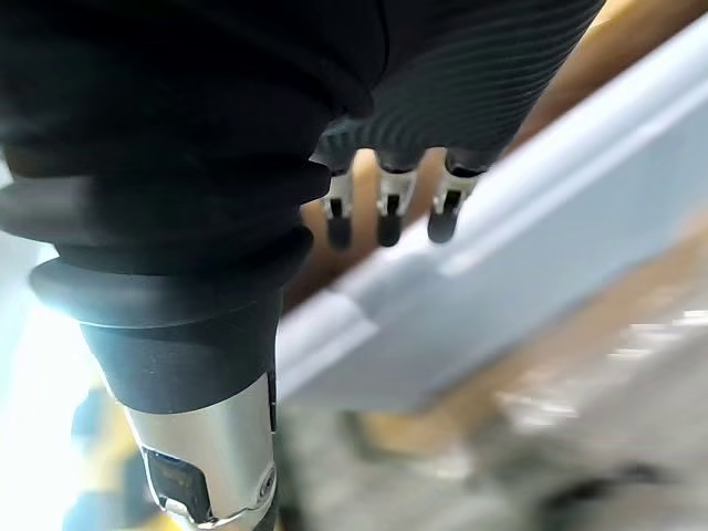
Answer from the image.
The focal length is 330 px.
Along the camera's viewing axis, point <449, 85> is 6.9 cm out.
Checking point <589, 202> against point <392, 114>, the one with less depth is point <392, 114>.
The scene depth at point <174, 367> is 6.7 cm.
From the camera's viewpoint, the closer of point <547, 48> and point <51, 37> is point <51, 37>.
Measured in 3D, the distance from point <51, 37> to point <449, 85> is 6.5 cm.
The image puts point <383, 128> at a depth of 8.8 cm.
A straight line from point <174, 367> to point <589, 202> would be 27.1 cm long.
